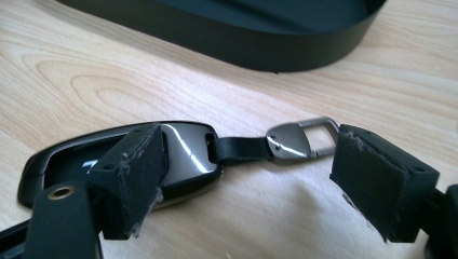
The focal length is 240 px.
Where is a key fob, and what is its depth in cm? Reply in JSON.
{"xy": [61, 164], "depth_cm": 9.1}
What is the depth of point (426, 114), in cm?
13.8
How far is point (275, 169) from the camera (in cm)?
11.9
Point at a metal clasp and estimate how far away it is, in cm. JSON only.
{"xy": [288, 142], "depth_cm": 12.1}
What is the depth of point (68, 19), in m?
0.177
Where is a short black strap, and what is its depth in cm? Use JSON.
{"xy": [232, 150], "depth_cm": 11.2}
